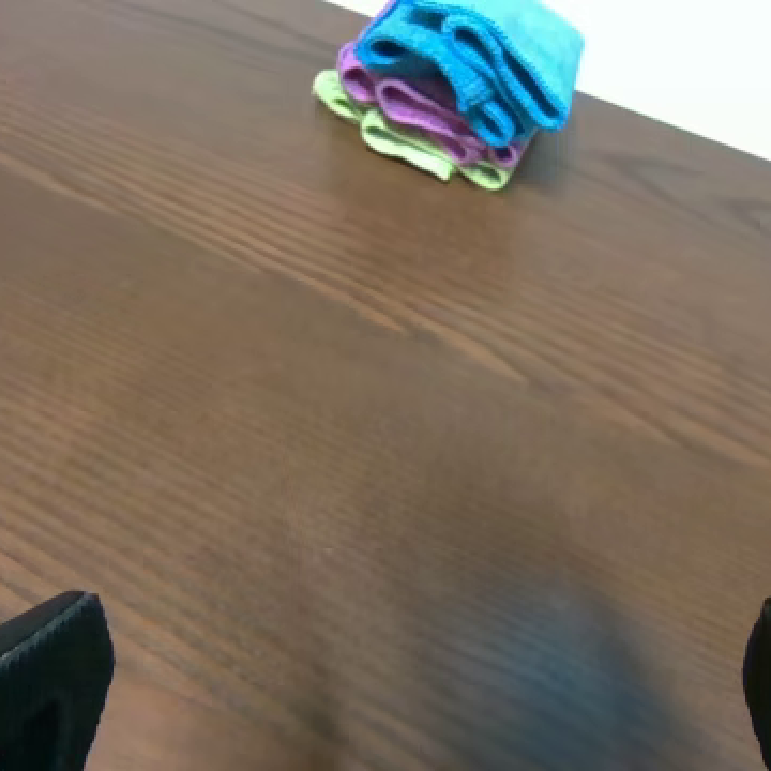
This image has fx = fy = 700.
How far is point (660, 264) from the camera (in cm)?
41.6
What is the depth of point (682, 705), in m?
0.232
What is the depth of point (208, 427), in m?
0.272
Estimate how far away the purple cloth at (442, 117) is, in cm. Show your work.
True size ≈ 12.2 cm
Edge pixels: (340, 54), (515, 162)
Size in pixels = √((515 - 340)² + (162 - 54)²) = 206 px
Distance from the camera = focal length × true size / size in pixels = 700 × 12.2 / 206 = 41.5 cm
